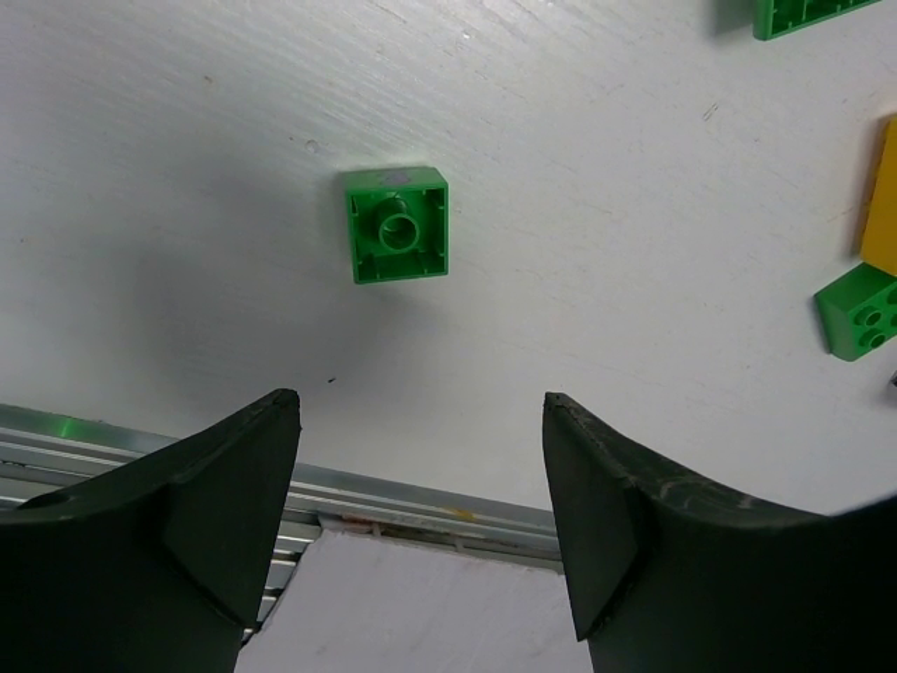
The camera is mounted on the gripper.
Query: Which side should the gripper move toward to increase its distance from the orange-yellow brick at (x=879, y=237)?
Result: left
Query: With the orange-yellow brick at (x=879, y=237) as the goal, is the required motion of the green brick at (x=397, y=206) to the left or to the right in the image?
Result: right
